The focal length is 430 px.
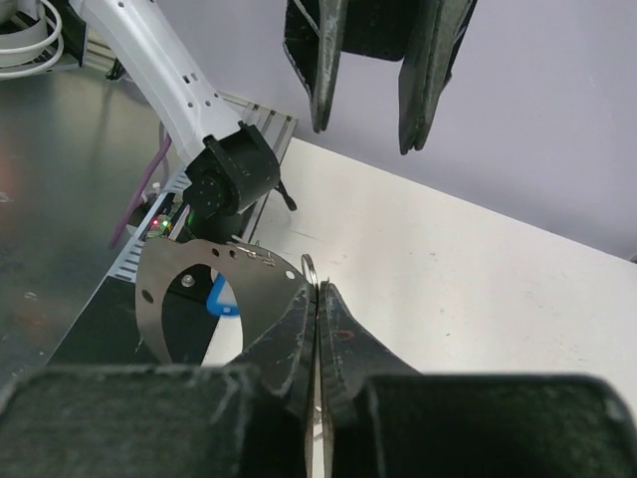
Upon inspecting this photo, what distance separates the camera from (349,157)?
790 millimetres

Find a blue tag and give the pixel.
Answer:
(220, 297)

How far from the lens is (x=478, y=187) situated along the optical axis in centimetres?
78.0

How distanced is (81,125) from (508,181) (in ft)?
2.259

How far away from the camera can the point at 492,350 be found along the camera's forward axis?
21.31 inches

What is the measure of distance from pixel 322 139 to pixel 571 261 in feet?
1.558

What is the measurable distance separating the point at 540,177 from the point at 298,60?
0.681 metres

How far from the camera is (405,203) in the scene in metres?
0.688

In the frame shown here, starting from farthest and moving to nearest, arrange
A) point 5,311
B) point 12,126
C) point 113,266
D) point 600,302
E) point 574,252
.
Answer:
point 574,252
point 600,302
point 12,126
point 113,266
point 5,311

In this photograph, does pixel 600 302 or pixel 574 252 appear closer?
pixel 600 302

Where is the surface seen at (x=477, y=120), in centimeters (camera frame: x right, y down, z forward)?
(25.8, -19.1, 69.4)

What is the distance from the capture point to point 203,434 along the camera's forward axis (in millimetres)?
30

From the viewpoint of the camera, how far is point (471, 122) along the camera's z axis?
70.0 cm

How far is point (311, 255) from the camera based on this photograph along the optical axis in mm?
557

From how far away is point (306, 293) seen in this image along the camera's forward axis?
0.437 ft

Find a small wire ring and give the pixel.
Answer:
[308,266]

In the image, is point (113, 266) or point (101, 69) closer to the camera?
point (113, 266)

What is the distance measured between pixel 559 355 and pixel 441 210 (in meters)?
0.273

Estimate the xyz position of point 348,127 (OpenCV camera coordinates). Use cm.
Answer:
(5.3, -19.3, 74.8)
